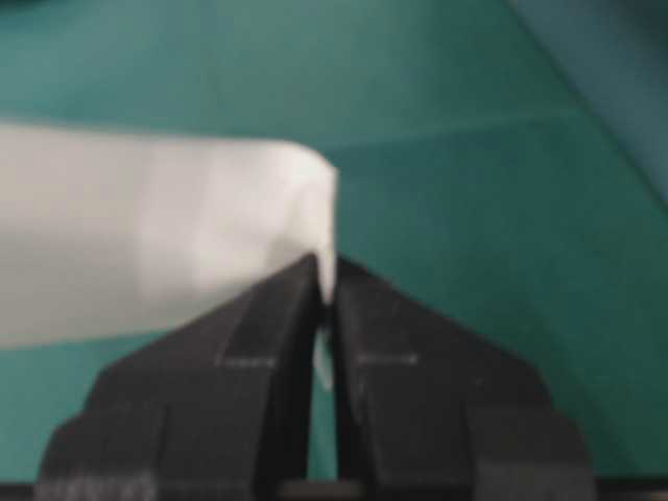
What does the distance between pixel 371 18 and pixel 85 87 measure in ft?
0.510

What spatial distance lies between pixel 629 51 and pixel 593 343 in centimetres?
13.4

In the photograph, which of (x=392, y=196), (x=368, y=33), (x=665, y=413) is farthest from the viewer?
(x=368, y=33)

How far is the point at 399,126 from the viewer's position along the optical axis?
32.1 cm

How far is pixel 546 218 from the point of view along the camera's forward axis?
29.3 centimetres

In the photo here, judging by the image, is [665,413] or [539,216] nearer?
[665,413]

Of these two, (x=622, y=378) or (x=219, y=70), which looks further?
(x=219, y=70)

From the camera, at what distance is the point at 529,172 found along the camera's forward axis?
31.1 centimetres

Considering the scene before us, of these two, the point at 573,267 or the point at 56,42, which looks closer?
the point at 573,267

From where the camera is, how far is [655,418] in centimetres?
23.4

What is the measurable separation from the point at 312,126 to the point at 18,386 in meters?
0.168

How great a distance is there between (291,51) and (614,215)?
178 mm

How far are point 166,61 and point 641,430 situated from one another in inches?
10.64

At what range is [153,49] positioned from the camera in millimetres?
346

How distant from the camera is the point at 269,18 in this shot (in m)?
0.367

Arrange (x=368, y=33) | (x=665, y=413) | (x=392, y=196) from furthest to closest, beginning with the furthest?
(x=368, y=33) → (x=392, y=196) → (x=665, y=413)

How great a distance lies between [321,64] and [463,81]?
0.073 m

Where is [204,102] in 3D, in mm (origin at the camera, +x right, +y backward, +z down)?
(-60, -325, -76)

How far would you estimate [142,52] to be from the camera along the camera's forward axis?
345 mm

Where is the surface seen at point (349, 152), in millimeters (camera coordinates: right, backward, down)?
(9, -307, -49)

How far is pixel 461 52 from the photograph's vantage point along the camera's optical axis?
359 millimetres

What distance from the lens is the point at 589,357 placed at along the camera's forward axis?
24.8 centimetres

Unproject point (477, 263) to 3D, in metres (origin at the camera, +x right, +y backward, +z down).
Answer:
(0.059, -0.274, 0.001)
